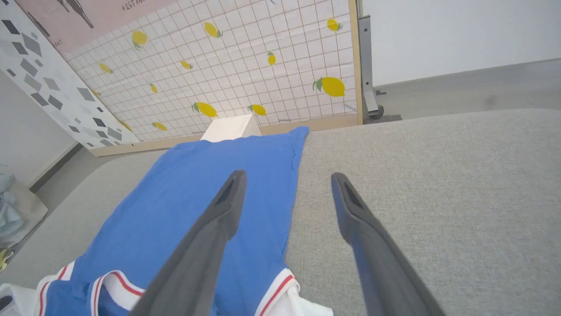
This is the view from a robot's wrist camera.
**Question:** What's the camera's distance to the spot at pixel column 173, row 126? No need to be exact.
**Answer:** That's 1146 mm.

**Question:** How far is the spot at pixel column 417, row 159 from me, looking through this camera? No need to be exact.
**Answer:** About 293 mm.

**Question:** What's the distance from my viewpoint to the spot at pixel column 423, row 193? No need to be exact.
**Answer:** The spot at pixel column 423, row 193 sits about 255 mm away.

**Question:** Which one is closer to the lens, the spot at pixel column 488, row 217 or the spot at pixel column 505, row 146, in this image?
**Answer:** The spot at pixel column 488, row 217 is closer to the camera.

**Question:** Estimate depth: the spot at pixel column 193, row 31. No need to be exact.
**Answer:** The spot at pixel column 193, row 31 sits about 773 mm away.

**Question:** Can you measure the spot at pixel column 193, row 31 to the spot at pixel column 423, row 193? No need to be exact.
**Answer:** Straight line: 867 mm.

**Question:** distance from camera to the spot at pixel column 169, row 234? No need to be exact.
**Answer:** About 315 mm from the camera.

